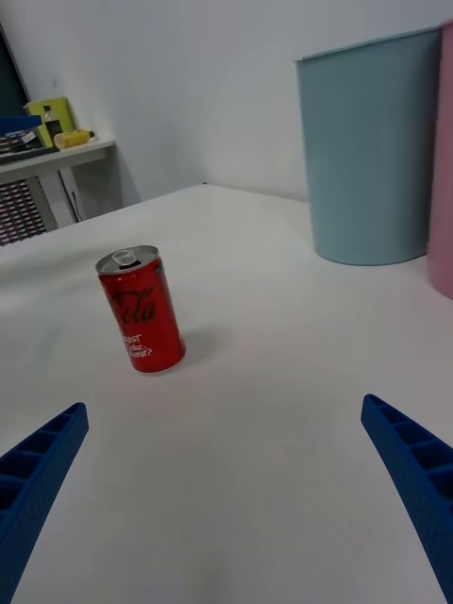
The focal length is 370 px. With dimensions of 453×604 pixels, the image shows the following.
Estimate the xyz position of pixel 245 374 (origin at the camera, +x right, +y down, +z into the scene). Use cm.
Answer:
(1.9, 5.8, 31.0)

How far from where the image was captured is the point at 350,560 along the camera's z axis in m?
0.178

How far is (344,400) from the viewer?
0.266m

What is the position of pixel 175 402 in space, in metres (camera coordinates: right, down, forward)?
(-0.038, 0.078, 0.295)

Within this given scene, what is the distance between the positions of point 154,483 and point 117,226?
2.113 feet

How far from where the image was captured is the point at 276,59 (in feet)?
2.096

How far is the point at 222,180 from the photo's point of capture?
95.4cm

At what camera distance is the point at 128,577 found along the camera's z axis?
0.189m

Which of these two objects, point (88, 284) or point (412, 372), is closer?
point (412, 372)

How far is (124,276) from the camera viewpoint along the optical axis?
10.96 inches

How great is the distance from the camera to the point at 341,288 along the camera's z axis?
403 millimetres

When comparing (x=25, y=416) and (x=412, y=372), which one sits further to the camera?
(x=25, y=416)

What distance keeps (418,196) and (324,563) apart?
35.7cm

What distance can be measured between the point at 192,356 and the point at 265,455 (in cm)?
13.0

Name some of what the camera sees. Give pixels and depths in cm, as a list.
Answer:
- can (142, 310): 29.4 cm

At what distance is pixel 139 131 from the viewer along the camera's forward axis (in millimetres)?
1297

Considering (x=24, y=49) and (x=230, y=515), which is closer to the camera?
(x=230, y=515)

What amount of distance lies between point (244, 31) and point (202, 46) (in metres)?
0.163
